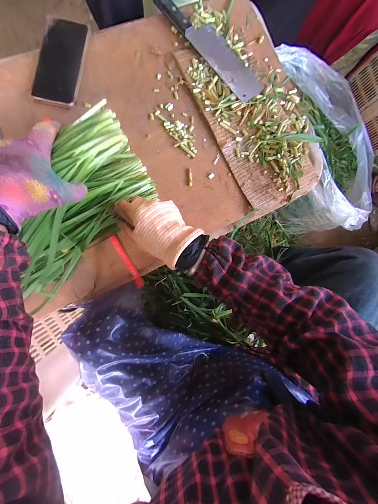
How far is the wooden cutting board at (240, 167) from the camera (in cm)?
38.4
